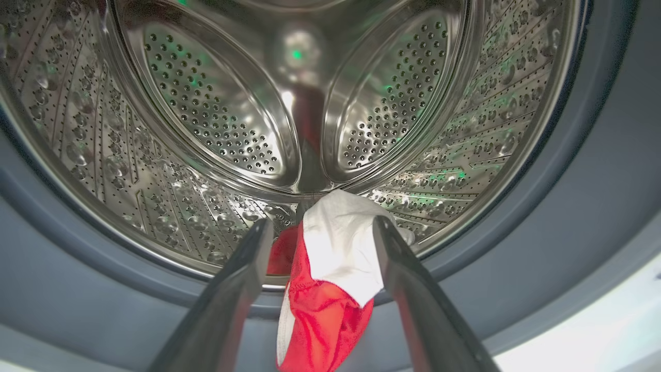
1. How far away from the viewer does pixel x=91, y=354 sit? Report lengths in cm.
approximately 12.5 centimetres
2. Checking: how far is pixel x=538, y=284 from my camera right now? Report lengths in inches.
approximately 4.8 inches
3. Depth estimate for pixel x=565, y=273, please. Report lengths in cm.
approximately 11.2 centimetres
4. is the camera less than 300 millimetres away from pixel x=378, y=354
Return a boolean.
true
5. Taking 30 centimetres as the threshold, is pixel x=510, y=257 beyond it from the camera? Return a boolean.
false
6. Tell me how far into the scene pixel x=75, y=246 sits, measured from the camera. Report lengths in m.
approximately 0.150 metres
